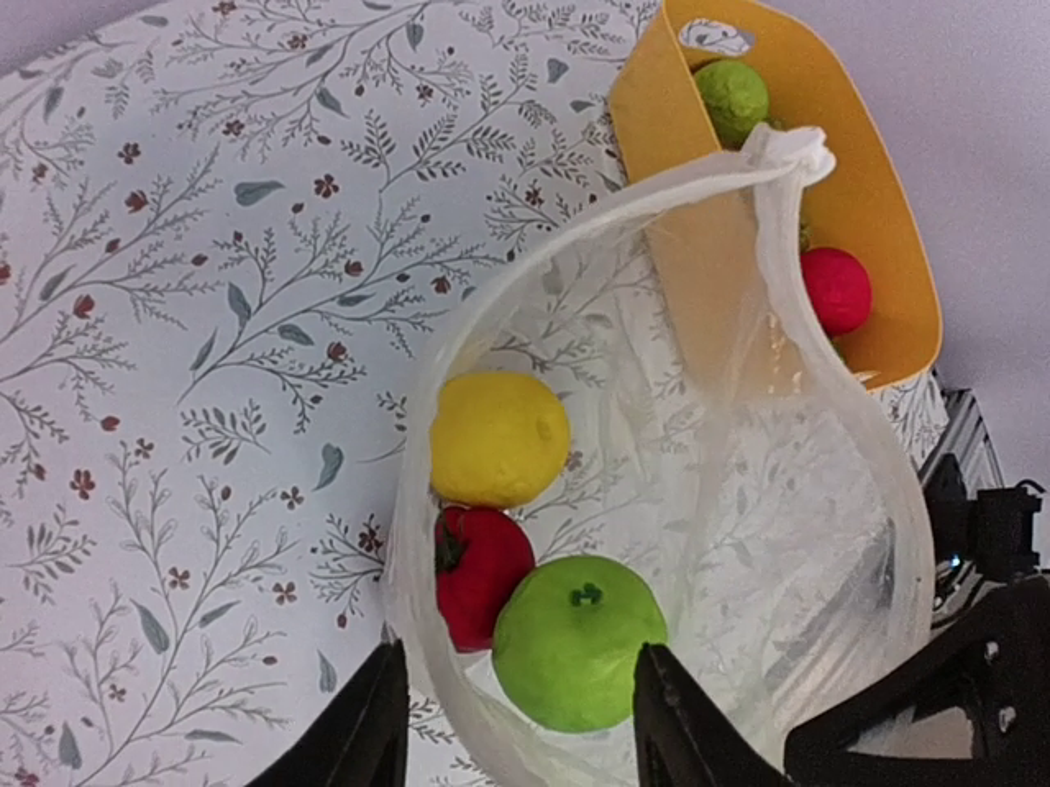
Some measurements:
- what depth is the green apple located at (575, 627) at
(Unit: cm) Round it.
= 21
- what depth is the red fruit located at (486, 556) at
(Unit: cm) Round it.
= 25
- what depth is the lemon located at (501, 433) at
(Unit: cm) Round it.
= 27
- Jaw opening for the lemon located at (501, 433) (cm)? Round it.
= 7
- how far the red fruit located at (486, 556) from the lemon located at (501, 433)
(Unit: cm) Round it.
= 6
